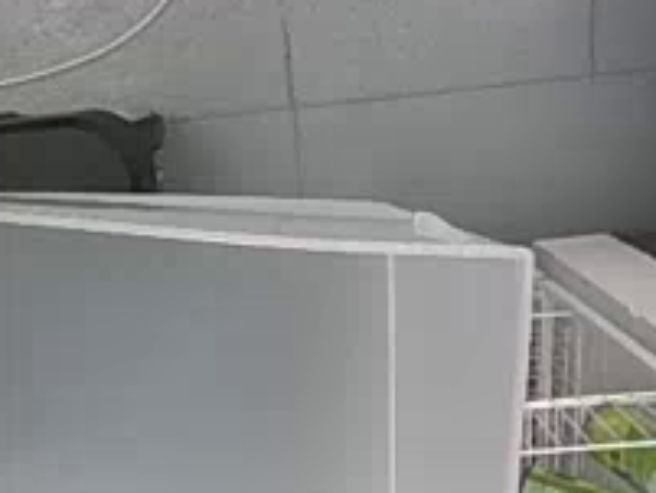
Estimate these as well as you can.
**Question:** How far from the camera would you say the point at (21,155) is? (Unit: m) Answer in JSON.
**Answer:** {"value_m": 0.628}

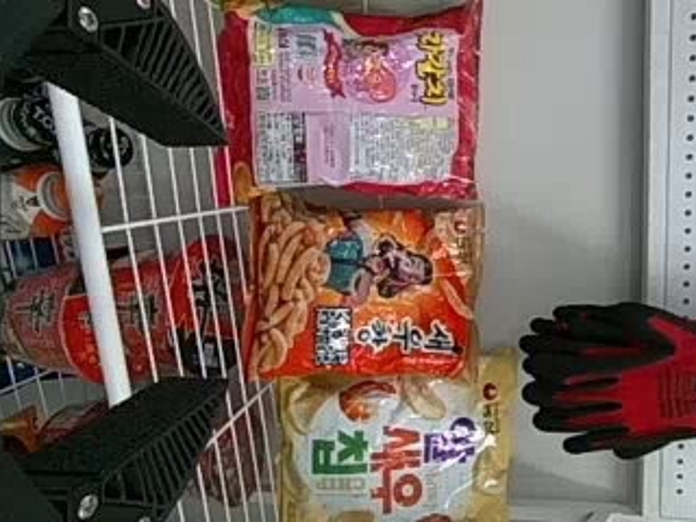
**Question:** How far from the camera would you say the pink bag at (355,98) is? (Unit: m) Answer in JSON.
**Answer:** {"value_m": 0.380}

